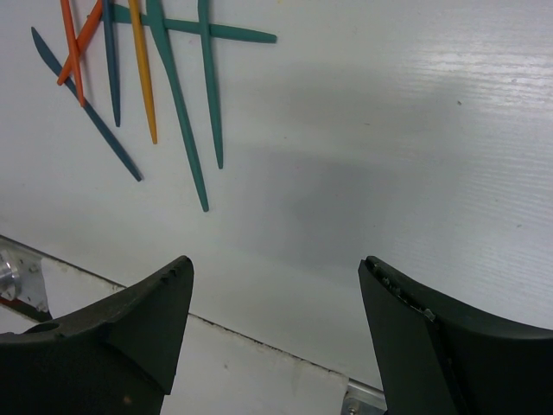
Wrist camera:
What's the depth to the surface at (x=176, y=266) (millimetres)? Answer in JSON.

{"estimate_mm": 129}

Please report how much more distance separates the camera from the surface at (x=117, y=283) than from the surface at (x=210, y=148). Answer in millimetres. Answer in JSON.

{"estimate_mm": 108}

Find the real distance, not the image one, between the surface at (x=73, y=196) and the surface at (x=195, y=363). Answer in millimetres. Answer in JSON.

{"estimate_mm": 231}

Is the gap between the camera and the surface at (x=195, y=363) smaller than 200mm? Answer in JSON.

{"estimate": false}

